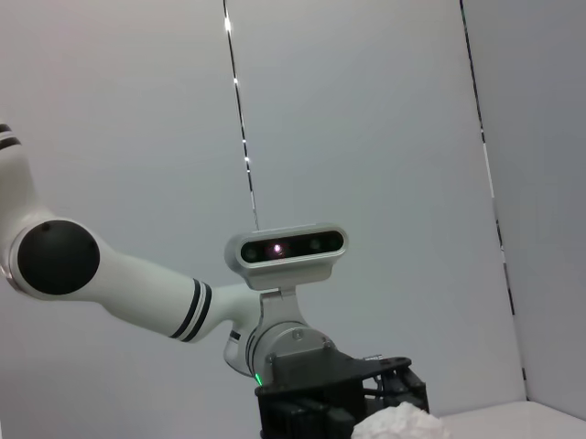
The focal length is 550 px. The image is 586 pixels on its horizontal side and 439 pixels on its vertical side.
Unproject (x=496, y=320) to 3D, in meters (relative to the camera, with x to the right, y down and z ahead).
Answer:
(0.337, 0.170, 0.953)

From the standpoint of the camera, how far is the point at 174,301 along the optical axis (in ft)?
1.683

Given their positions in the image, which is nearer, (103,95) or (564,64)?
(564,64)

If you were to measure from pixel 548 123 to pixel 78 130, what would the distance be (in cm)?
70.3

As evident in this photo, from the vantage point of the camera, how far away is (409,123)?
0.963 meters

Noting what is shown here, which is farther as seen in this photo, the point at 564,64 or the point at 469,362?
the point at 469,362

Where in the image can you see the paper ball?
[398, 425]

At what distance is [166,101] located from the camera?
893 millimetres

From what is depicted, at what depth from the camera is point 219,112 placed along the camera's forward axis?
0.908 m

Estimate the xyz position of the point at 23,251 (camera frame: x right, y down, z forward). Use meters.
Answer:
(-0.217, 0.025, 0.441)

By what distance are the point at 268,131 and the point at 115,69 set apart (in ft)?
0.848

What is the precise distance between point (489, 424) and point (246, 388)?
376 millimetres

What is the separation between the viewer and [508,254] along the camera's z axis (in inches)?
37.34

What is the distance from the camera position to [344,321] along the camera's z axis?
0.918 m

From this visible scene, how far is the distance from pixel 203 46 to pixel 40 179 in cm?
33.0

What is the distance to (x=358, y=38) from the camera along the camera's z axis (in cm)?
96.2

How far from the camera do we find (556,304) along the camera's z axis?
0.837 metres
